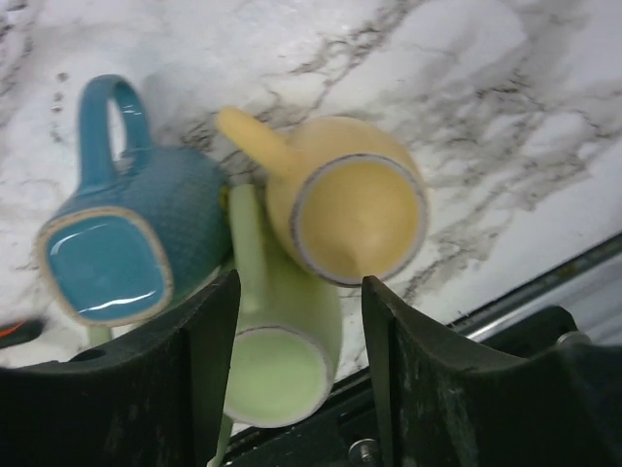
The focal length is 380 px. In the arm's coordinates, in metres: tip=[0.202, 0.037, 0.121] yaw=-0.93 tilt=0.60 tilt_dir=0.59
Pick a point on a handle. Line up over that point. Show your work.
Handle: pixel (254, 136)
Spot straight below the gripper: (299, 275)
Offset right in the image ≈ -0.018 m
Offset up in the image ≈ 0.056 m
Image right, in the arm's axes = (cos(yaw), sin(yaw)) = (cos(-0.93), sin(-0.93)) = (0.598, -0.802)
Image up, in the arm's axes = (-sin(yaw), cos(yaw)) = (0.802, 0.598)
Move = offset right × image right + offset up × image up = -0.018 × (0.598, -0.802) + 0.056 × (0.802, 0.598) = (0.034, 0.048) m
Target = tip + move = (0.202, 0.037) + (0.034, 0.048) = (0.236, 0.085) m
Distance to move = √(0.034² + 0.048²) = 0.059 m
Lined up already (within 0.02 m)? 0.059 ≥ 0.02, so no
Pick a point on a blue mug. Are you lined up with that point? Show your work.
Blue mug: pixel (139, 237)
Spot straight below the gripper: (299, 275)
Offset right in the image ≈ -0.061 m
Offset up in the image ≈ 0.020 m
Image right, in the arm's axes = (cos(yaw), sin(yaw)) = (cos(-0.93), sin(-0.93)) = (0.598, -0.802)
Image up, in the arm's axes = (-sin(yaw), cos(yaw)) = (0.802, 0.598)
Move = offset right × image right + offset up × image up = -0.061 × (0.598, -0.802) + 0.020 × (0.802, 0.598) = (-0.020, 0.061) m
Target = tip + move = (0.202, 0.037) + (-0.020, 0.061) = (0.182, 0.098) m
Distance to move = √((-0.020)² + 0.061²) = 0.064 m
Lined up (within 0.02 m)? 0.064 ≥ 0.02, so no
